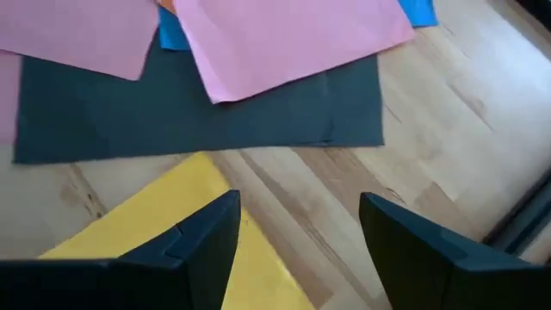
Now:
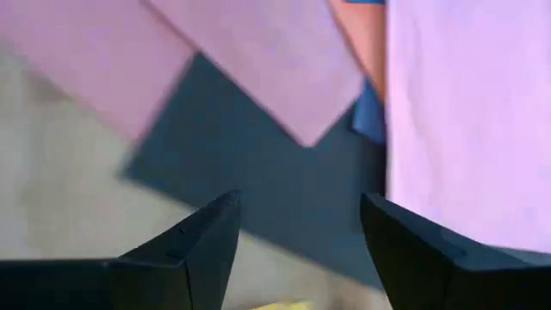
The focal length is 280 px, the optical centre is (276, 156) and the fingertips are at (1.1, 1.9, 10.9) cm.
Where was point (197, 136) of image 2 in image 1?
[54, 112]
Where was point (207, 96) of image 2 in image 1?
[46, 81]
